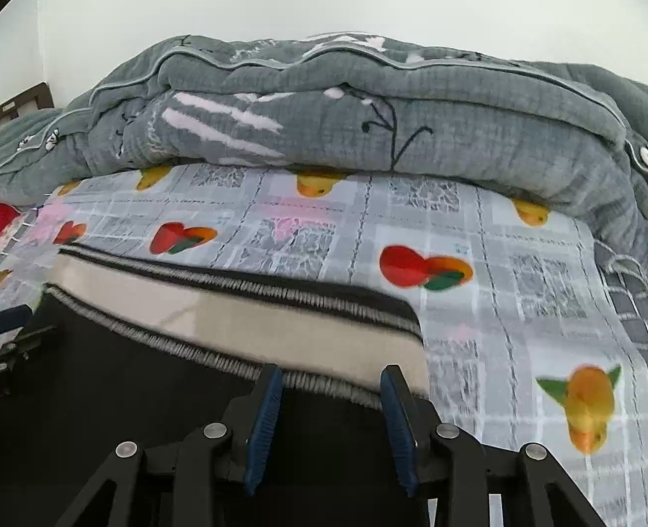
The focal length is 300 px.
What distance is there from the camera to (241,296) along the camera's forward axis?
0.470 feet

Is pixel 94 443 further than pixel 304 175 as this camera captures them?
No

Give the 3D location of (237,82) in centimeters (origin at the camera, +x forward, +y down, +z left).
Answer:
(31.2, -22.2, 10.4)

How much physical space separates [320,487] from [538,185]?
332 millimetres

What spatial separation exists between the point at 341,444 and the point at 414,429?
0.04 meters

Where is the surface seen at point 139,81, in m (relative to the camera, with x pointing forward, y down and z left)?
(0.379, -0.320, 0.311)

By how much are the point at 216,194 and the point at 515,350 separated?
0.34 meters

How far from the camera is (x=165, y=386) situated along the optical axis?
0.12 m

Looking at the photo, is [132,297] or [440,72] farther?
[440,72]

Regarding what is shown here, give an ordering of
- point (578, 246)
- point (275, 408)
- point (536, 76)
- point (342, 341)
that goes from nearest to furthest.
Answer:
point (275, 408) → point (342, 341) → point (536, 76) → point (578, 246)

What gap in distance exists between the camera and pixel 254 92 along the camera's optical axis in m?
0.31

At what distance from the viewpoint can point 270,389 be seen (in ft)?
0.31

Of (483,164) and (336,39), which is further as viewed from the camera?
(336,39)

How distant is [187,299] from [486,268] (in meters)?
0.24

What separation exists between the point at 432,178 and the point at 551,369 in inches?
9.32

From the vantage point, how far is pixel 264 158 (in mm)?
328

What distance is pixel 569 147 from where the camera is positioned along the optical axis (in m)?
0.22

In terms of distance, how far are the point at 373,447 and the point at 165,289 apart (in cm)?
13.5

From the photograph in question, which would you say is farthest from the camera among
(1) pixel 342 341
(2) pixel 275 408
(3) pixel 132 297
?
(3) pixel 132 297

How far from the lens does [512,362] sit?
170 millimetres

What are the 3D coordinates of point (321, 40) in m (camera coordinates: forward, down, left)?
(0.345, -0.317, 0.006)

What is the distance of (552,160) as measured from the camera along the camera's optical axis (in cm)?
23.3

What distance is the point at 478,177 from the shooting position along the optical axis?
0.944ft
